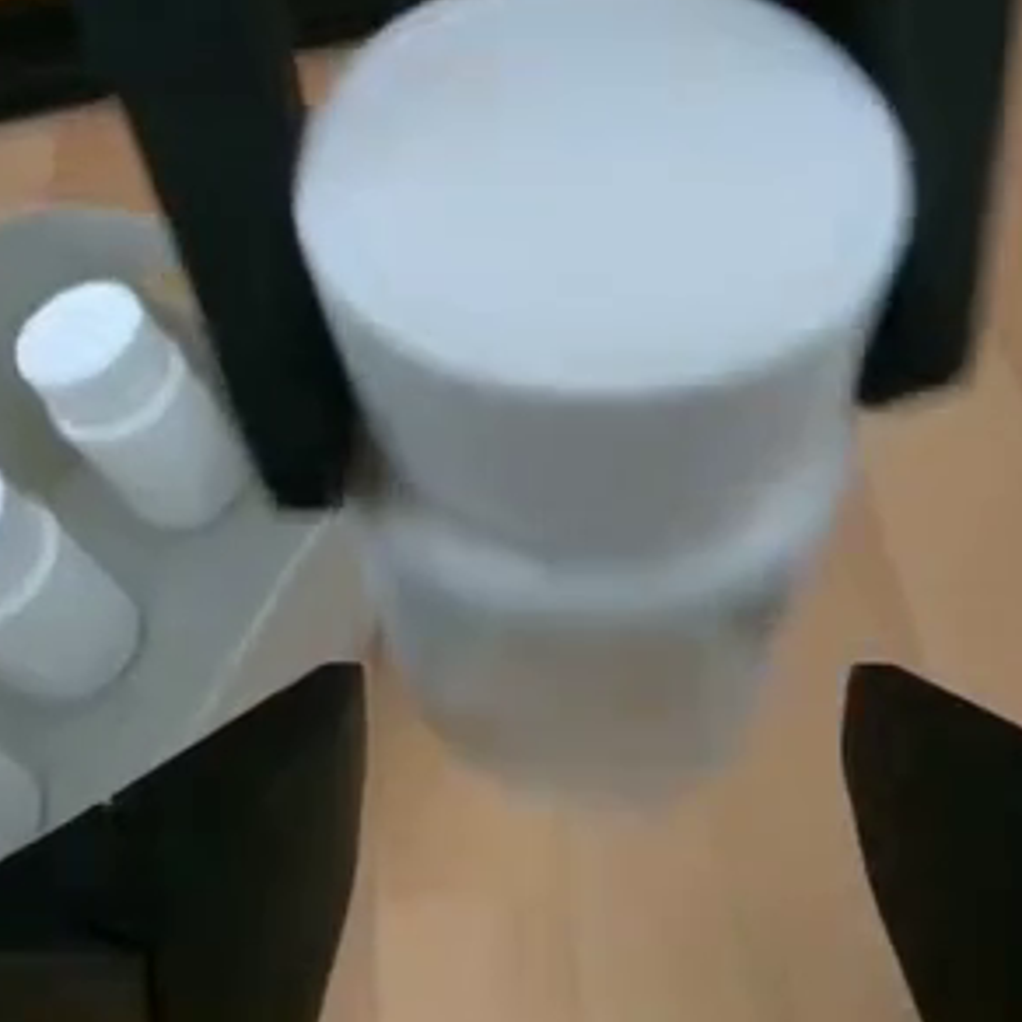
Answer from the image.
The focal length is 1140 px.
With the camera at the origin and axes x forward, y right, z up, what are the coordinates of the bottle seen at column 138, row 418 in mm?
(300, -99, 28)
